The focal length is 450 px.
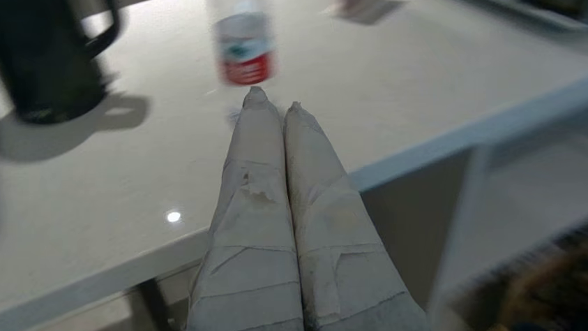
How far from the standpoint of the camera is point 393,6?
0.74 meters

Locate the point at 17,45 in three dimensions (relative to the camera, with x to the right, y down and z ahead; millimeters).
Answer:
(-324, -140, 488)

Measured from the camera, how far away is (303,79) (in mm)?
602

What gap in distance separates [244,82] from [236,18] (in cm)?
7.3

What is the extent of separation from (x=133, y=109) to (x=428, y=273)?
0.53 metres

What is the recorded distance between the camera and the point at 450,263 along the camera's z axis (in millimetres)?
754

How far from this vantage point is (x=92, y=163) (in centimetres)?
49.2

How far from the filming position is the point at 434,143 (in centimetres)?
52.0

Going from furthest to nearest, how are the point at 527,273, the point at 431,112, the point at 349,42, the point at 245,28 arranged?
the point at 527,273 > the point at 349,42 > the point at 431,112 > the point at 245,28

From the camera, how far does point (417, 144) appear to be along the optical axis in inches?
20.09

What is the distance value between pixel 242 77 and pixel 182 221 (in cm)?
17.0

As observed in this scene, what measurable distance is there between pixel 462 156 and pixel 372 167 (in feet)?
0.50

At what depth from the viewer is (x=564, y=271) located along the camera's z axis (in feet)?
3.21

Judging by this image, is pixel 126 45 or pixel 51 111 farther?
pixel 126 45

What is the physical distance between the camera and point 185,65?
2.081 ft

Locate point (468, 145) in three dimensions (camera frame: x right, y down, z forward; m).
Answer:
(0.203, -0.024, 0.556)

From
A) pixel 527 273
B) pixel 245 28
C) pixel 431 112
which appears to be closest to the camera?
pixel 245 28

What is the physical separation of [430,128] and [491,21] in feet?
0.92

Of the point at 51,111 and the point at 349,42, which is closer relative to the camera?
the point at 51,111

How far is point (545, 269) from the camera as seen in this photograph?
38.30 inches

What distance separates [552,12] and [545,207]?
40.9cm

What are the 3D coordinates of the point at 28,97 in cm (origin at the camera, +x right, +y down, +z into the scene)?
(-33.3, -8.5, 52.6)
